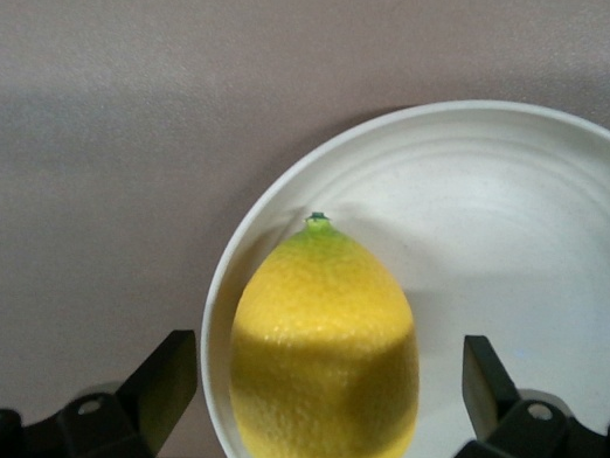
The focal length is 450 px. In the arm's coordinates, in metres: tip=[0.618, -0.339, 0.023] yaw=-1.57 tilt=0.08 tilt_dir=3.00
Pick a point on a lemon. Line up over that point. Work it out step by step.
Lemon: at (325, 348)
Going straight down, the gripper lands at: (330, 356)
Offset right in the image ~ 0.002 m
Offset up in the image ~ 0.021 m
Image right, in the arm's axes = (cos(yaw), sin(yaw)) = (cos(-1.57), sin(-1.57)) = (0.001, -1.000)
Image up, in the arm's axes = (-sin(yaw), cos(yaw)) = (1.000, 0.001)
Move = offset right * image right + offset up * image up = 0.002 * (0.001, -1.000) + 0.021 * (1.000, 0.001) = (0.021, -0.002) m
New position = tip + move = (0.618, -0.339) + (0.021, -0.002) = (0.639, -0.341) m
Length of the move = sqrt(0.021**2 + (-0.002)**2) = 0.021 m
Lined up already (within 0.02 m)? 0.021 >= 0.02, so no
